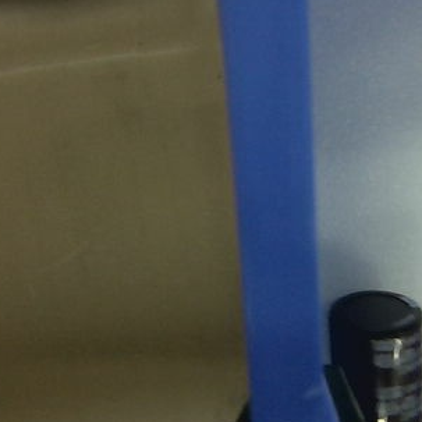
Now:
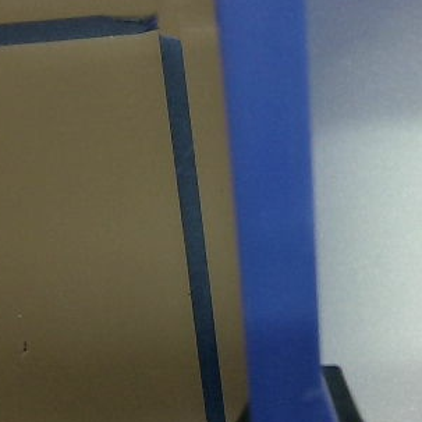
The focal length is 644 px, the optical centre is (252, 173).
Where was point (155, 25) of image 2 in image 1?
out of view
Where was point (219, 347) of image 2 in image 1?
out of view
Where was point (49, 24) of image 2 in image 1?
out of view
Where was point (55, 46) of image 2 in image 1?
out of view
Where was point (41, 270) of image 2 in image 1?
out of view
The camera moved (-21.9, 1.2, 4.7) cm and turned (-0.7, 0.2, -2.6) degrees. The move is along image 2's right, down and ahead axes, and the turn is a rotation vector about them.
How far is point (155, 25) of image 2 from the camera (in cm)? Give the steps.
In image 1: out of view, so can't triangulate
Depth by eye ≈ 30.2 cm
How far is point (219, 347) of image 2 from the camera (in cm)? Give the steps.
In image 1: out of view, so can't triangulate
Depth by eye ≈ 33.7 cm
